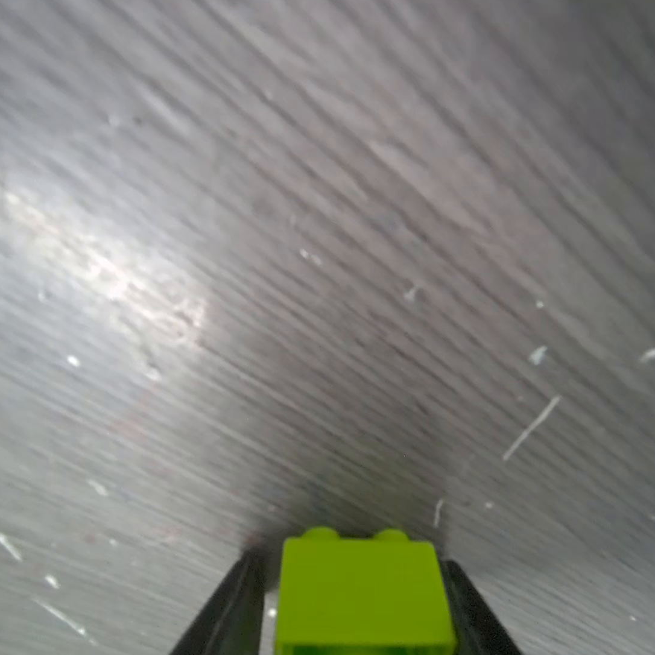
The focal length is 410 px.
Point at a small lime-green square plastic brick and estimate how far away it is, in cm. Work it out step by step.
Position in the image: (364, 640)
Endpoints: (278, 617), (450, 617)
Size in the image = 450 − 278 = 172 px
Real size ≈ 3.2 cm
Distance = focal length × real size / size in the image = 410 × 3.2 / 172 = 7.6 cm
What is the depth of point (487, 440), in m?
0.083
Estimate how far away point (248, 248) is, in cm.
6.4
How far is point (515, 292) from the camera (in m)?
0.069
